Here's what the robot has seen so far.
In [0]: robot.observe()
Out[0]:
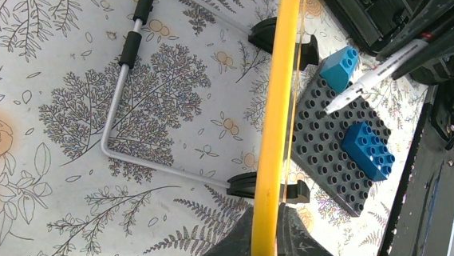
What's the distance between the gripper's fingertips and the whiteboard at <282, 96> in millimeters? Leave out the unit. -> 63
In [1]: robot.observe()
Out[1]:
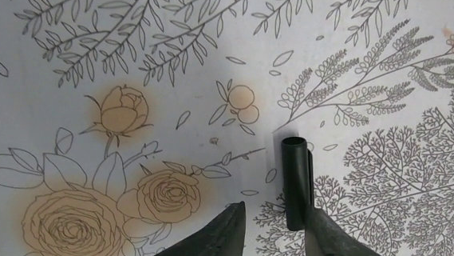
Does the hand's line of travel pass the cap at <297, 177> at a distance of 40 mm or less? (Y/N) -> Y
